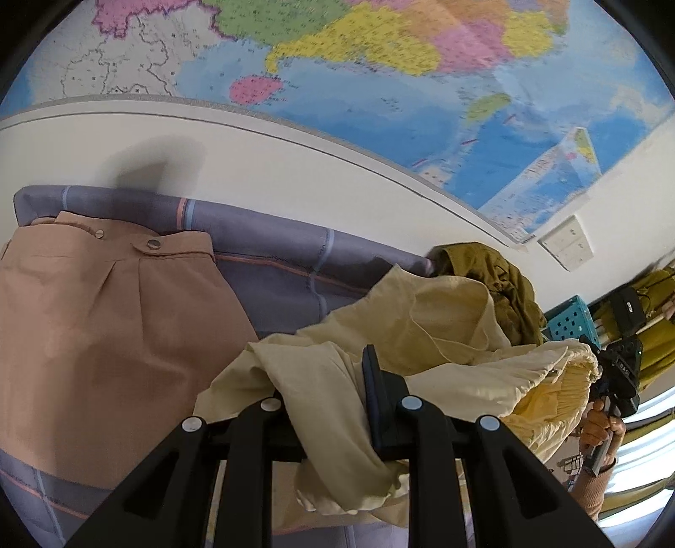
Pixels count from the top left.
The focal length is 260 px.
Find the depth of the wall map located at (380, 72). Report lengths in cm. Reply in plain English. Answer: The depth of the wall map located at (380, 72) is 13.7 centimeters.
Which one is deeper in the image, the surface at (422, 117) or the purple-grey checked bedsheet located at (274, 270)? Reply in plain English. Answer: Of the purple-grey checked bedsheet located at (274, 270) and the surface at (422, 117), the one with the larger depth is the purple-grey checked bedsheet located at (274, 270).
Has the surface at (494, 237) got more than 80 centimeters of space between it and the camera? Answer: no
Give the depth of the surface at (242, 125) relative to the camera. Report lengths in cm. Reply in plain English. Answer: The z-distance from the camera to the surface at (242, 125) is 16.9 centimeters.
What distance is the surface at (363, 375) from the camera at (cm)? Reply in plain English. Answer: The estimated depth of the surface at (363, 375) from the camera is 9.8 centimeters.
